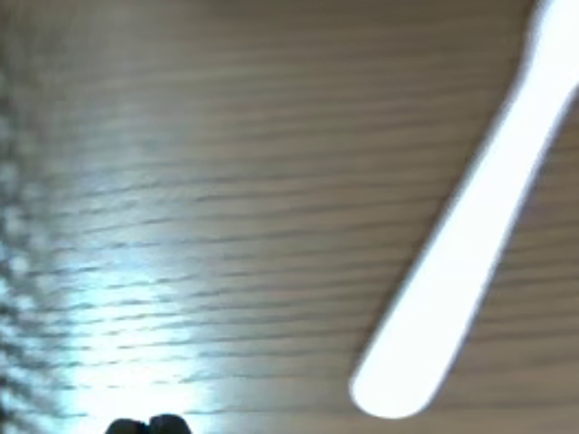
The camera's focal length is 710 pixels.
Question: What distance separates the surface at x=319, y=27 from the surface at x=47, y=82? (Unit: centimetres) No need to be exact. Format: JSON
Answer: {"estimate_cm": 7}

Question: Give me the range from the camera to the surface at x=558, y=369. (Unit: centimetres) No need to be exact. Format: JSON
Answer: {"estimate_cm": 23}

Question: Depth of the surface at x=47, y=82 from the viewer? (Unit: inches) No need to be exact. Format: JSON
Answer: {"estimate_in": 7}

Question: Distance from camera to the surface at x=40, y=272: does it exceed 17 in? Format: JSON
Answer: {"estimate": false}

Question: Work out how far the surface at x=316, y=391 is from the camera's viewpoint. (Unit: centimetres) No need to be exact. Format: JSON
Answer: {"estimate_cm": 21}

